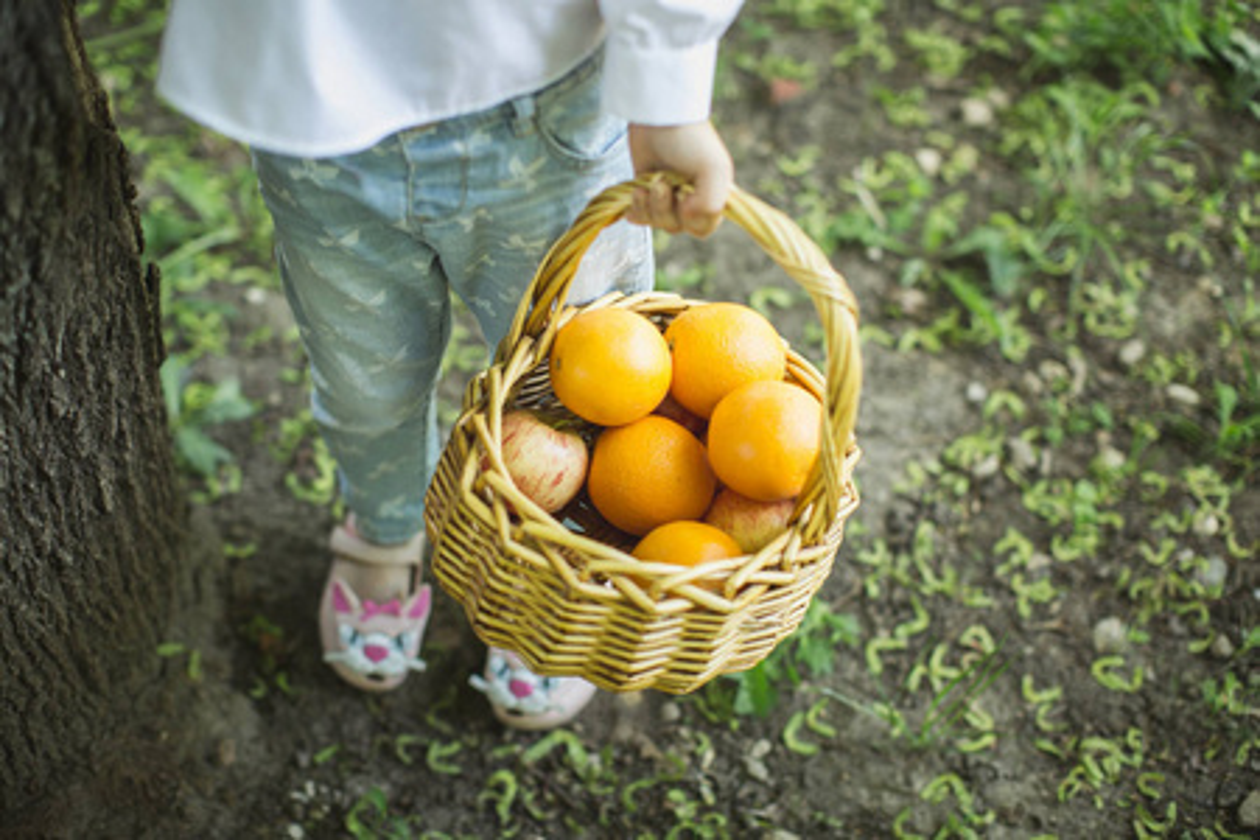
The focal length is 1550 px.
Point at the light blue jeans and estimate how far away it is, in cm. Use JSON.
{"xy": [435, 253], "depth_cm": 100.7}
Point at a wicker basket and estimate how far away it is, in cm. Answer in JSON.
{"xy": [589, 558], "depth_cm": 88.9}
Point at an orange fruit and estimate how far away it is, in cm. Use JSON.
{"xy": [651, 474], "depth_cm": 97.3}
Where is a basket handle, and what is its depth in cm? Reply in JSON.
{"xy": [793, 267], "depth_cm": 87.3}
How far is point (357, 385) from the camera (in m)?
1.077
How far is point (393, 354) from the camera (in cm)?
105.9
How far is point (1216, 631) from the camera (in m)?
1.322
